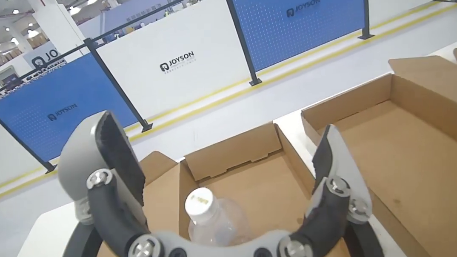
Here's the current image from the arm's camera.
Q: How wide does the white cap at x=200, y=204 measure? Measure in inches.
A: ~1.1 in
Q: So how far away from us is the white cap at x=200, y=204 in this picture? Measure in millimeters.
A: ~192 mm
